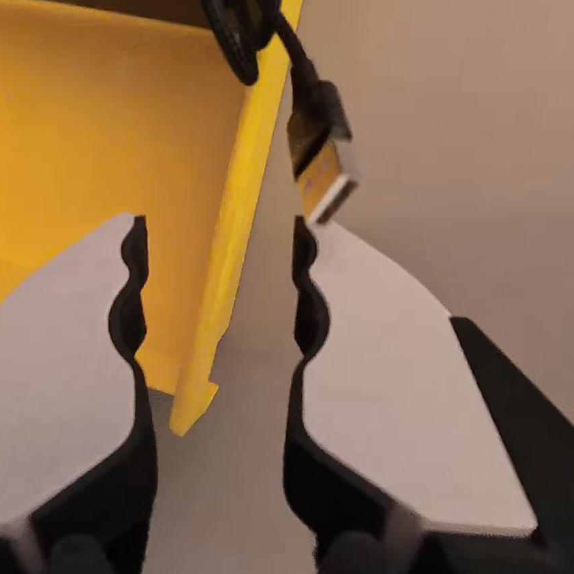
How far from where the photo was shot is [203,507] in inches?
11.04

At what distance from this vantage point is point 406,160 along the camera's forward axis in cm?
23.8

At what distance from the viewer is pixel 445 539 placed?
0.219 ft

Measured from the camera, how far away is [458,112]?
232mm

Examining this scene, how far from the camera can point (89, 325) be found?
9.0cm

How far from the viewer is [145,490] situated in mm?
77

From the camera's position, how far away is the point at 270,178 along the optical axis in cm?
24.6

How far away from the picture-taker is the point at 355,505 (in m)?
0.071

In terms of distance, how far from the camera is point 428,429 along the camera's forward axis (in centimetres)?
7.9
